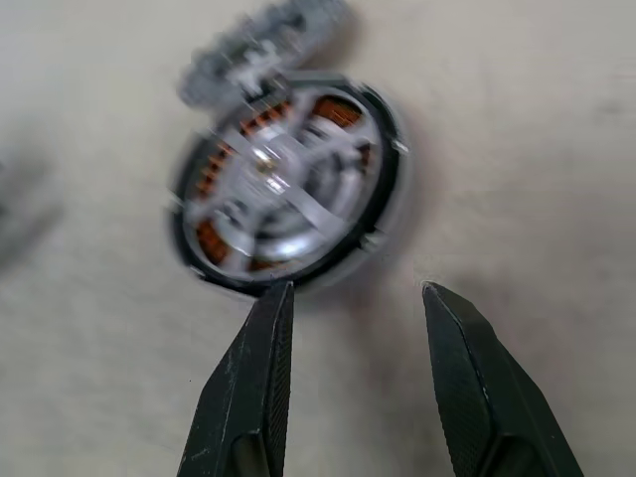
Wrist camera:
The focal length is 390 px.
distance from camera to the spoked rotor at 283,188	13.5 centimeters
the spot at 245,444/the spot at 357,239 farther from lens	the spot at 357,239
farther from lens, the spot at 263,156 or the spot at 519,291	the spot at 263,156
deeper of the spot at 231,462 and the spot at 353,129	the spot at 353,129
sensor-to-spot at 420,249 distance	12.7 centimeters
